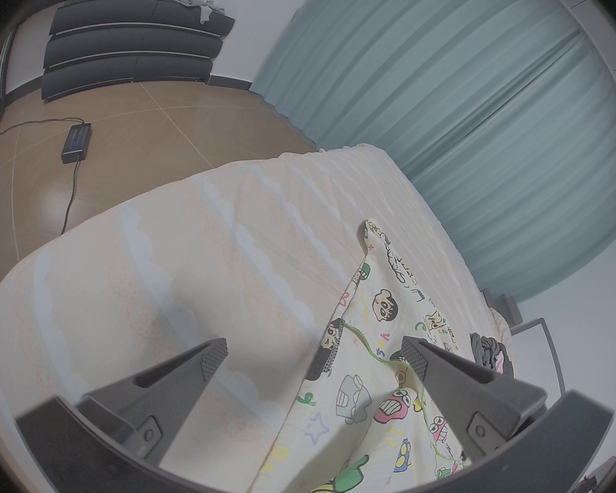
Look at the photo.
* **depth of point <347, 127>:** 130.2 cm.
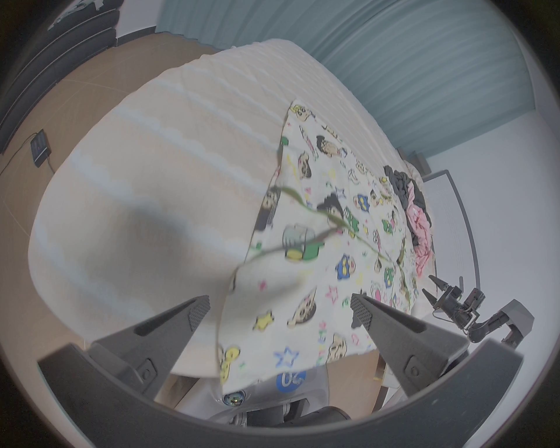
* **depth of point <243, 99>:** 19.7 cm.
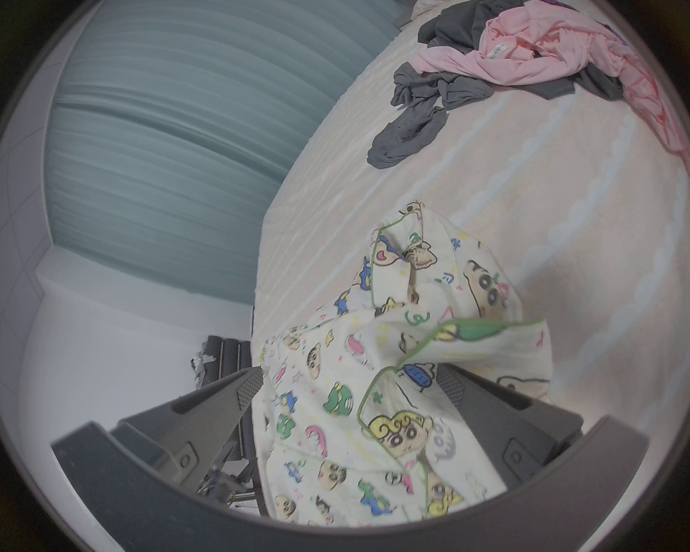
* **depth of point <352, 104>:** 52.5 cm.
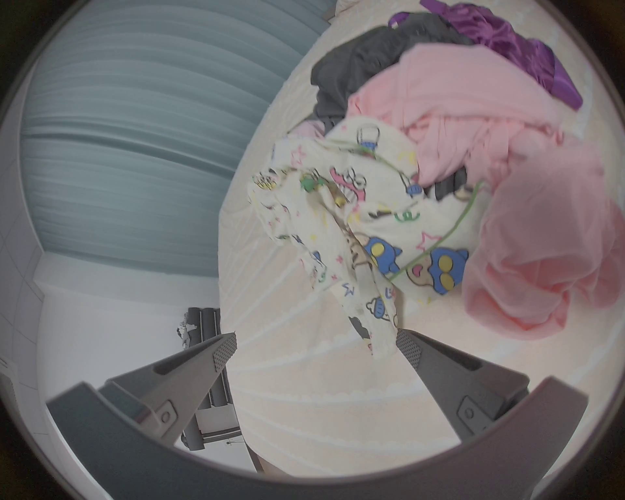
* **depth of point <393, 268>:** 14.8 cm.
